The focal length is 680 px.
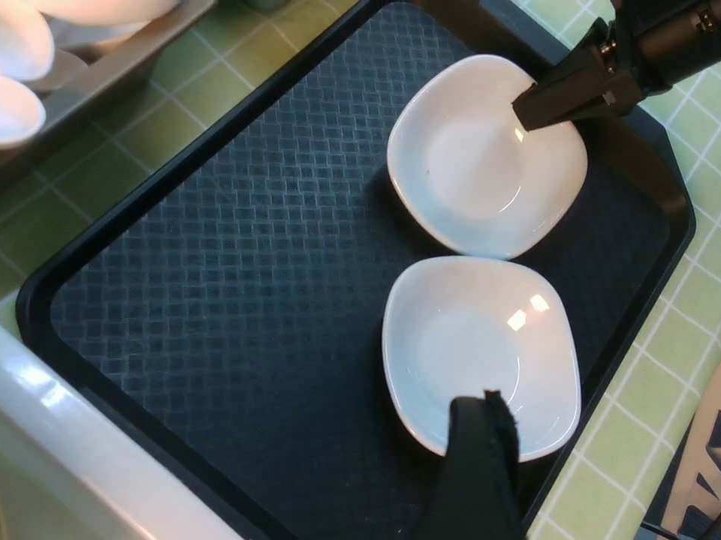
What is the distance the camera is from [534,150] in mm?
483

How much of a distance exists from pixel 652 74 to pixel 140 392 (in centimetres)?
34.3

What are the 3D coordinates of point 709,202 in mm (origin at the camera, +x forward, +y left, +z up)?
(540, -281, 54)

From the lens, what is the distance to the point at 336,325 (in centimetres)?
42.1

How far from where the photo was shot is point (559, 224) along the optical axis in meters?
0.493

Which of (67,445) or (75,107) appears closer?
(67,445)

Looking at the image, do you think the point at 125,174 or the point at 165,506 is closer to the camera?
the point at 165,506

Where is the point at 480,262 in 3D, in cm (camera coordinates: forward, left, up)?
(44.3, -7.9, 0.5)

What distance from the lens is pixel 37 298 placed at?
379 millimetres

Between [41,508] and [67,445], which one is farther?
[41,508]

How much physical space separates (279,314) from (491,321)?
0.461 feet

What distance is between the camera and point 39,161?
0.413 meters

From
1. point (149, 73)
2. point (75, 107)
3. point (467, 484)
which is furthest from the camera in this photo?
point (149, 73)

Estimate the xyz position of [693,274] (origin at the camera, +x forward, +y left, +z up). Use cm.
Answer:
(50.8, -25.3, -0.4)

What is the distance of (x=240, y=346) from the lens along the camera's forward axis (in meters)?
0.401

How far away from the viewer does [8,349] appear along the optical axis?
24.1 cm

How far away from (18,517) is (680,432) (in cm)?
40.0

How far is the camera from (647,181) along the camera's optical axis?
51.8 centimetres

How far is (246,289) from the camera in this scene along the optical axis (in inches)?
16.38

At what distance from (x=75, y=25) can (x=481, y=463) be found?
0.353 m

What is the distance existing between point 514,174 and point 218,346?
0.240 metres

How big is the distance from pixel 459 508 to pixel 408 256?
0.373m

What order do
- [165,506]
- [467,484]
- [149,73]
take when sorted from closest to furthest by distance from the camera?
[467,484], [165,506], [149,73]
